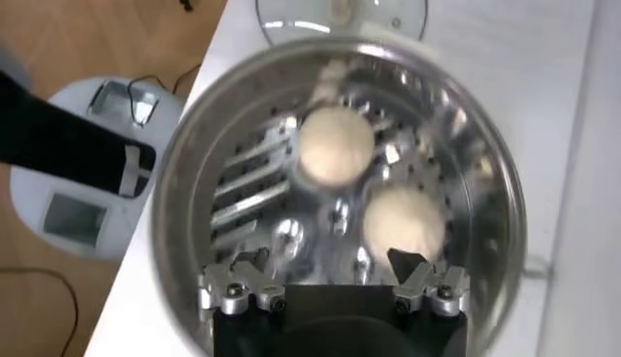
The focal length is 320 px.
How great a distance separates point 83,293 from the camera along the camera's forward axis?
1.111m

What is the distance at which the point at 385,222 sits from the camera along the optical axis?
11.27 inches

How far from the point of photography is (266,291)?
0.149m

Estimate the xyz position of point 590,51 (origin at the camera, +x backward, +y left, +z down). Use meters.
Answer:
(-0.537, -0.470, -0.218)

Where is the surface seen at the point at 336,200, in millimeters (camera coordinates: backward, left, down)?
(-324, -22, 21)

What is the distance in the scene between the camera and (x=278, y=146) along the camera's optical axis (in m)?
0.334

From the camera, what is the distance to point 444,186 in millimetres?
316

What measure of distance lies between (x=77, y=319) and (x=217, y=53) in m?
1.127

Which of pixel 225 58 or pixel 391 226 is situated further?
pixel 225 58

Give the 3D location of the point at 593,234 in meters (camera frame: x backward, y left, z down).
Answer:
(-0.437, -0.387, 0.075)

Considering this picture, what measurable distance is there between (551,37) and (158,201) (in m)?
0.652

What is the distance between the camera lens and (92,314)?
1.100m

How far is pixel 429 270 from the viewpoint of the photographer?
0.576ft

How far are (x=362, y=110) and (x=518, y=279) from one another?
21.0cm

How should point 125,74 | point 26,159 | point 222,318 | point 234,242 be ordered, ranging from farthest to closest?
point 125,74
point 26,159
point 234,242
point 222,318

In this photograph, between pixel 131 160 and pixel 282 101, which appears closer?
pixel 282 101

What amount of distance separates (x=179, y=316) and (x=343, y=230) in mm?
162

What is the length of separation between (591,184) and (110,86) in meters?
1.238

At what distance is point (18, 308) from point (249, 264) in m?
1.400

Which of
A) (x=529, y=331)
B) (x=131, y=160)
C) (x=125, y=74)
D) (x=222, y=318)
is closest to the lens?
(x=222, y=318)

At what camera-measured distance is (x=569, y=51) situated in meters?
0.533

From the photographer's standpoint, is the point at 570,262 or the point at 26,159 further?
the point at 26,159

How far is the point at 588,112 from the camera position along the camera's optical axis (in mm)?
511
